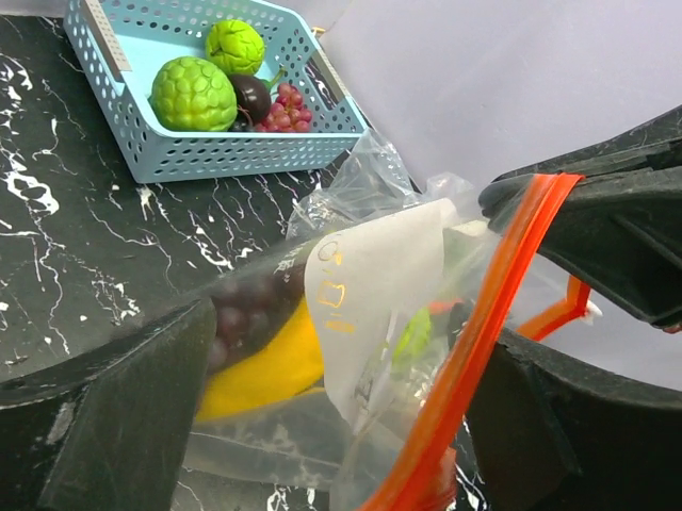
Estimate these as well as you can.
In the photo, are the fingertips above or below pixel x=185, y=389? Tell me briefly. In the photo, the fingertips are above pixel x=185, y=389.
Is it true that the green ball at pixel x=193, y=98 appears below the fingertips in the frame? No.
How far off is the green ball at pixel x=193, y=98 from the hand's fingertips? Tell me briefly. Estimated at 268 mm.
